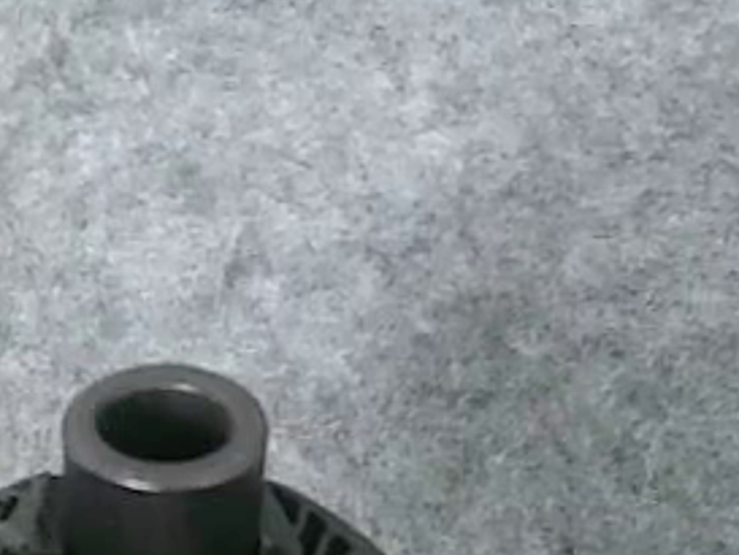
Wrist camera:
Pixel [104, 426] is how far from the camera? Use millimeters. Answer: 123 millimeters
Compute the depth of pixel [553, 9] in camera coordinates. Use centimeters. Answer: 26.4 centimeters
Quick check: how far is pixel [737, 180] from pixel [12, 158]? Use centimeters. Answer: 15.0 centimeters
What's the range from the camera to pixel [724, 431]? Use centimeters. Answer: 22.4 centimeters
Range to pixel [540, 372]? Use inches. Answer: 9.1 inches
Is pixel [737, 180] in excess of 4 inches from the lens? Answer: Yes
